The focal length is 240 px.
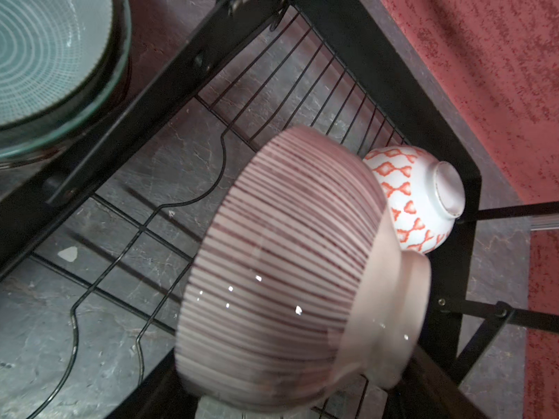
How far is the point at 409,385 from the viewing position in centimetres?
7.0

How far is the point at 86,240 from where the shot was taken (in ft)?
0.502

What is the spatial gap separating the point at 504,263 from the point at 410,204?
36.3 centimetres

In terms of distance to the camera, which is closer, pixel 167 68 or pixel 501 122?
pixel 167 68

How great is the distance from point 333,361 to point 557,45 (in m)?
0.516

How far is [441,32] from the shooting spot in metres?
0.363

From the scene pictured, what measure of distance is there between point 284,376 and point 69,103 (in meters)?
0.115

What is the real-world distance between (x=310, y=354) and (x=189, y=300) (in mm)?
34

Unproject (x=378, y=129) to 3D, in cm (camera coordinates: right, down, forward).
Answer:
(12.6, -9.4, 28.9)

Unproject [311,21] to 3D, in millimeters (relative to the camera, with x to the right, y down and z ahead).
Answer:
(33, -180, 236)

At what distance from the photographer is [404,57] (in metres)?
0.355

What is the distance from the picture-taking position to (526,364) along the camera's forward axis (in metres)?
0.422

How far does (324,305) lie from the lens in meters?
0.062

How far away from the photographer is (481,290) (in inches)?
13.90

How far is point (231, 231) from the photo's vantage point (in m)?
0.062

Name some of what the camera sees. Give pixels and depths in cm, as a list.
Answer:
- pink-striped bowl (285, 271): 6.1 cm

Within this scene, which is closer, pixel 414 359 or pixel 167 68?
pixel 414 359
